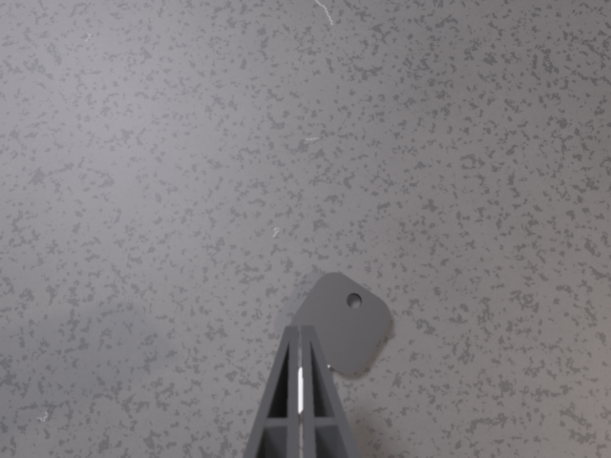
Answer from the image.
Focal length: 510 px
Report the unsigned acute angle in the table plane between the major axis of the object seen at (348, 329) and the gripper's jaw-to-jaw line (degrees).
55
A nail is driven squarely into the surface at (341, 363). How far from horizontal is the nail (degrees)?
90
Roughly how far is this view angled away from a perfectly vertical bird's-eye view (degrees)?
14
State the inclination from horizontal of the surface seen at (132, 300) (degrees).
0
